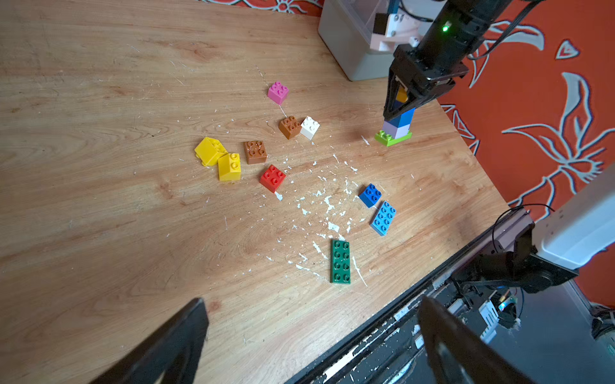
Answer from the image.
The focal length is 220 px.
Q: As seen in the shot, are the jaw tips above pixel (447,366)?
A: Yes.
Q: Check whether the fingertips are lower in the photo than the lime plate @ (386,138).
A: Yes.
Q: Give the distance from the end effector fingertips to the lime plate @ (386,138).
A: Around 392 mm, I'd say.
